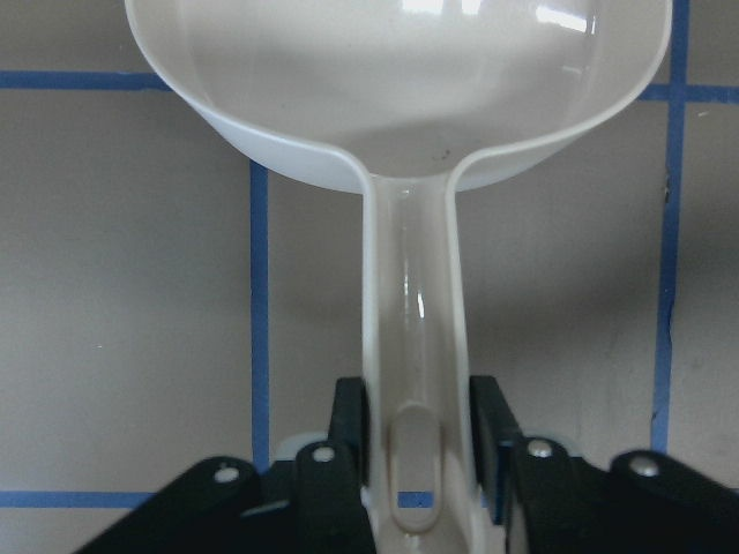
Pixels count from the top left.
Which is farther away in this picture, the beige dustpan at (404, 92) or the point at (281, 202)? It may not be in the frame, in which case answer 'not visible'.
The point at (281, 202).
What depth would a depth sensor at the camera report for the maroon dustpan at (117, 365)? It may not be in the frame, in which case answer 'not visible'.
not visible
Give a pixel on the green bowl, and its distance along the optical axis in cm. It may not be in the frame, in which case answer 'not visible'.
not visible
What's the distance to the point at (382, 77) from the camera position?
Approx. 23.6 cm.
